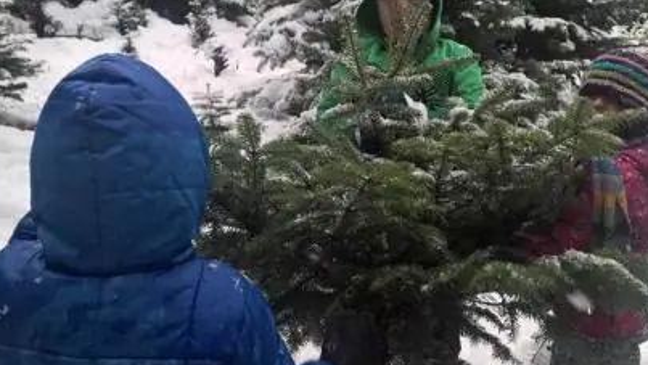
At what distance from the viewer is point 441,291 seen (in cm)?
243

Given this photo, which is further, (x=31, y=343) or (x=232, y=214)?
(x=232, y=214)

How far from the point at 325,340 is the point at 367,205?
52cm

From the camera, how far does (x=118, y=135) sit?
1783 millimetres

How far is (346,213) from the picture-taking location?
2.32 m

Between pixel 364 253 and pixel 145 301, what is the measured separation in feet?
2.99

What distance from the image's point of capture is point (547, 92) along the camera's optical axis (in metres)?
2.92

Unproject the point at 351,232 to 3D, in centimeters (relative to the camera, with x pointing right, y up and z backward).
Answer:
(9, -16, -241)

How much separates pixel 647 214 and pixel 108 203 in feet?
6.53

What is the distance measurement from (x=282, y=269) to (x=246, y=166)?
43cm

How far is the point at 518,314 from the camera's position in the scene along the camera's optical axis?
254 cm

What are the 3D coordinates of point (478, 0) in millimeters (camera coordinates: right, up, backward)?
(1298, 1530, -6432)

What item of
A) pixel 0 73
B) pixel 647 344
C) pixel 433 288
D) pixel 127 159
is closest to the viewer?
pixel 127 159

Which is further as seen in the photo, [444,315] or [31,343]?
[444,315]

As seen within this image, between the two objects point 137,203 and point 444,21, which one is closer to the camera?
point 137,203

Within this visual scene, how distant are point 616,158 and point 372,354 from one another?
1.16m

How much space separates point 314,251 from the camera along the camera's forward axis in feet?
8.79

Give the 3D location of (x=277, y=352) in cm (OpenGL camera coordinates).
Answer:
(-12, -43, -199)

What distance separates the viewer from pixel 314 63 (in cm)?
759

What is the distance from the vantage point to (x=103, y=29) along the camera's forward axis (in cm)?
1332

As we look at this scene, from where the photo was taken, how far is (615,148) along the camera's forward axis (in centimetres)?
214

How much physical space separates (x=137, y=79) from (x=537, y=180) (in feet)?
4.03

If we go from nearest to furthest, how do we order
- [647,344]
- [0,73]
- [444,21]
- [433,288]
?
1. [433,288]
2. [647,344]
3. [444,21]
4. [0,73]
